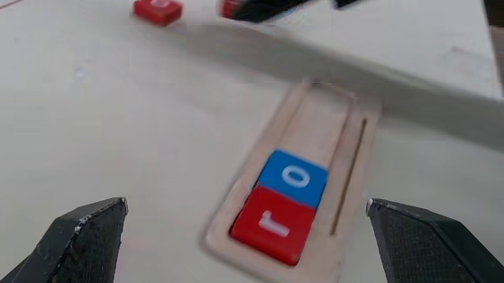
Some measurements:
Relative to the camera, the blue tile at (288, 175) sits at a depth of 7.2in.
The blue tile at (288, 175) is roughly 1.2in across.
